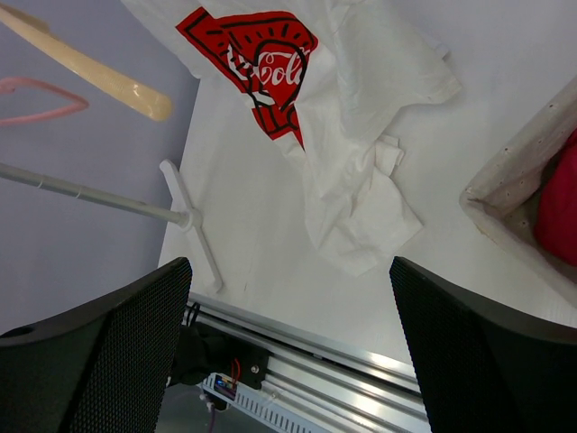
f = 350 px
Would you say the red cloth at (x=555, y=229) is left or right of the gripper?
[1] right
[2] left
1
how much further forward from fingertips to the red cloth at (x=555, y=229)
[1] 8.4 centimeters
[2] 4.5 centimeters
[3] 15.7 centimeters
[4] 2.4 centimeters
3
